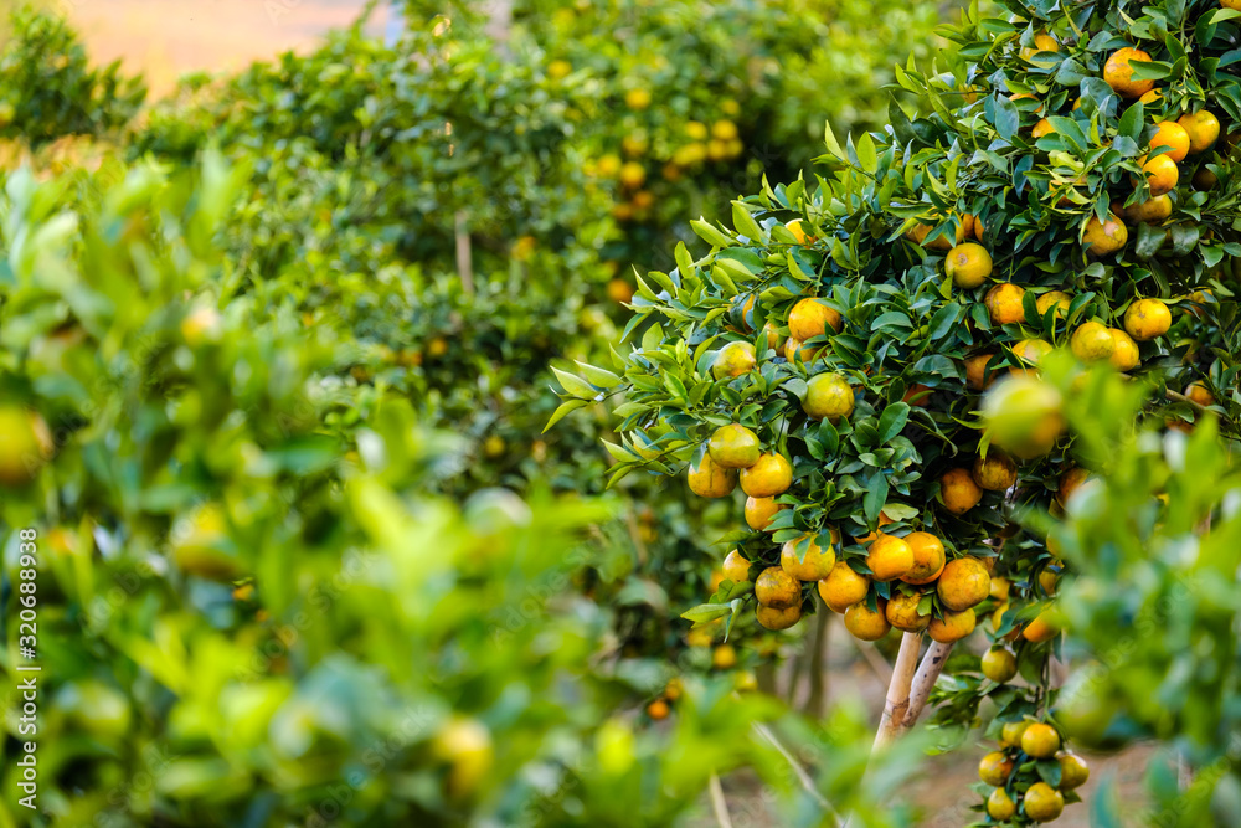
The cluster of oranges near (1024, 774) is approximately fourteen centimetres in width.
The camera sees the wooden stake near (899, 690) at a depth of one hundred seventy-two centimetres.
The cluster of oranges near (1024, 774) appears at a camera distance of one hundred eighty-eight centimetres.
